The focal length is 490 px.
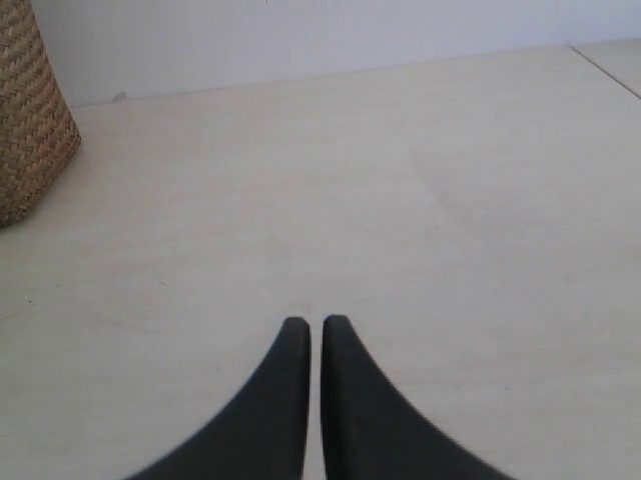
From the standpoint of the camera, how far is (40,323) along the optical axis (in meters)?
0.357

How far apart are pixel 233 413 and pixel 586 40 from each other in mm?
777

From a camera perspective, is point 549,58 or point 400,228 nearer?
point 400,228

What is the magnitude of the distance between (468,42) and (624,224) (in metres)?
0.379

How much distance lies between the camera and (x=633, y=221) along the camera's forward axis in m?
0.386

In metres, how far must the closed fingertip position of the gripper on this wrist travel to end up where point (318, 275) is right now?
0.249

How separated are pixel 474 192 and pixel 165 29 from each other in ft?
1.399

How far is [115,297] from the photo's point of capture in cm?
37.1

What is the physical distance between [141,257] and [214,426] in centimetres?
35.8

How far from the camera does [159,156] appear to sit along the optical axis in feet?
1.770

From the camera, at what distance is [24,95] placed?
0.446 metres

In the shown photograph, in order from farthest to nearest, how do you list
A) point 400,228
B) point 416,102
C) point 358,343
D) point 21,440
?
point 416,102
point 400,228
point 21,440
point 358,343

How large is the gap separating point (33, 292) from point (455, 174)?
0.368m

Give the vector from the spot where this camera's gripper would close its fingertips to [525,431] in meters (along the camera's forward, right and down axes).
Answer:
(0.142, 0.109, 0.080)

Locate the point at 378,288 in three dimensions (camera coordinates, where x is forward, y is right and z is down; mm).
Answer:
(353, 43, 50)

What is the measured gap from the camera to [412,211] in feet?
1.382

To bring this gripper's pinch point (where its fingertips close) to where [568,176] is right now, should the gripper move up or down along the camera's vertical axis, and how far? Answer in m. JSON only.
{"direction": "up", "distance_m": 0.069}

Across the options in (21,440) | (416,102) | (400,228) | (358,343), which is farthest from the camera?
(416,102)

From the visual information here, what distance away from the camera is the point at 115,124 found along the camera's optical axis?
615 mm

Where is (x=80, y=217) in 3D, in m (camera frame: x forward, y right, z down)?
(0.459, -0.220, -0.001)

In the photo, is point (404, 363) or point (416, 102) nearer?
point (404, 363)

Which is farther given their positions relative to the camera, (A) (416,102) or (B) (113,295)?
(A) (416,102)

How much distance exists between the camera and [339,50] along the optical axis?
2.161ft

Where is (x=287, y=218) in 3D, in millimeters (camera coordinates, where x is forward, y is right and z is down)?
(430, -27, 0)

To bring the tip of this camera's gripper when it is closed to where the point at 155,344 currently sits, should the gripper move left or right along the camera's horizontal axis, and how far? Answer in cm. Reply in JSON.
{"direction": "left", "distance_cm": 10.8}

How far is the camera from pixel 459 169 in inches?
18.35

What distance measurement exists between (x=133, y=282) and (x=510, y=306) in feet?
0.900
